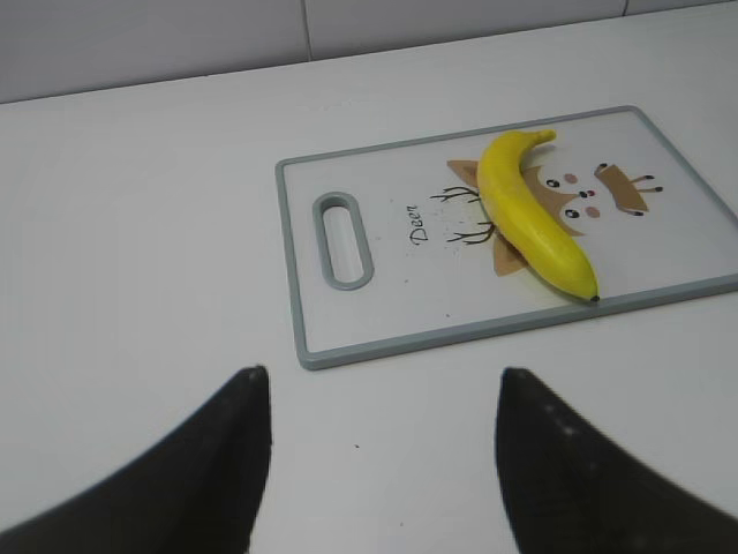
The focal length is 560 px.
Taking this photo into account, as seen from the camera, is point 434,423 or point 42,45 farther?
point 42,45

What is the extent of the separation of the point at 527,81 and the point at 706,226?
0.831ft

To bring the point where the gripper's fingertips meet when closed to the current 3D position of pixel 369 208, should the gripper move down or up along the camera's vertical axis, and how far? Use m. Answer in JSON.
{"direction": "up", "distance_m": 0.078}

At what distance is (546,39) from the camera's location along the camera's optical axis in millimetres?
682

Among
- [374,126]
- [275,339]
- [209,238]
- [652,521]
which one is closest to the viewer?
[652,521]

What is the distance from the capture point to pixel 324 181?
1.717ft

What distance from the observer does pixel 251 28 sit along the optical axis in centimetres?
64.3

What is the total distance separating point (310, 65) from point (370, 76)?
0.254ft

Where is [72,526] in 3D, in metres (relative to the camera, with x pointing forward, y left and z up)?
(0.065, 0.034, -0.030)

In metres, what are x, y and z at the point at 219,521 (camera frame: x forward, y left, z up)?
(0.086, 0.023, -0.040)

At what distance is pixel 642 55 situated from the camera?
0.648 m

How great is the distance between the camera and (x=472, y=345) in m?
0.404

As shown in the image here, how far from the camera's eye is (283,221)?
1.615ft

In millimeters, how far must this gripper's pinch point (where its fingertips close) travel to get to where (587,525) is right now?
52

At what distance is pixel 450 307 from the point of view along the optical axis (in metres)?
0.420

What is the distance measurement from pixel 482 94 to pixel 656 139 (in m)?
0.179

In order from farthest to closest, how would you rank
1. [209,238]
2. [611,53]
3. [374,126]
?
[611,53]
[374,126]
[209,238]

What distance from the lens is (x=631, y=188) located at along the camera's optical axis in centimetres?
49.5

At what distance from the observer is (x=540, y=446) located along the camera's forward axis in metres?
0.094

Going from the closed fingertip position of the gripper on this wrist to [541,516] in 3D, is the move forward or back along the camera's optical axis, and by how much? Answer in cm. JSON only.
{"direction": "back", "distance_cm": 2.7}

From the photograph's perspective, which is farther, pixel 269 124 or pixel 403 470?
pixel 269 124

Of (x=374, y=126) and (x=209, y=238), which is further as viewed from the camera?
(x=374, y=126)

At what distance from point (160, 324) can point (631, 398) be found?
33.6 cm

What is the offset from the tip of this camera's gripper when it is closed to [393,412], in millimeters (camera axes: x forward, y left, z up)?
(253, -12, -68)

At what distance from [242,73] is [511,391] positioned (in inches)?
24.92

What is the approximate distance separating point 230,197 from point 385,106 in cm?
19.9

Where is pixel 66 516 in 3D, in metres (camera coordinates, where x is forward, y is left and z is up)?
(0.067, 0.036, -0.030)
